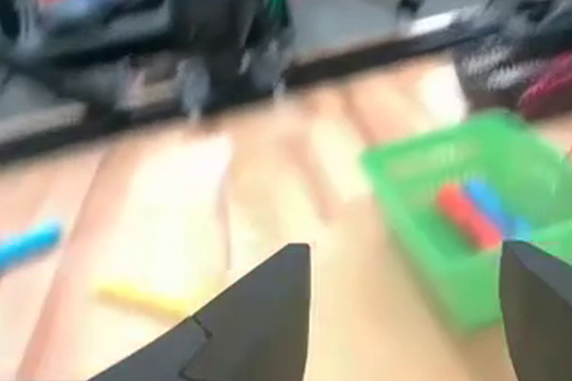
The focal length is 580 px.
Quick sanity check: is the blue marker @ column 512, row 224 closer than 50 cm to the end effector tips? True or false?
True
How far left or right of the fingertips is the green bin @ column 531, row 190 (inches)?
Approximately 4.3 in right.
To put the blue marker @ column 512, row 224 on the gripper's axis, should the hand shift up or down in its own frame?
It's down in the gripper's frame.
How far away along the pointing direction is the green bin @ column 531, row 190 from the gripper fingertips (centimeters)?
The green bin @ column 531, row 190 is 26.2 cm ahead.
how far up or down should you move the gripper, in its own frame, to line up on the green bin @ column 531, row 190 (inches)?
Move 3.7 in down.
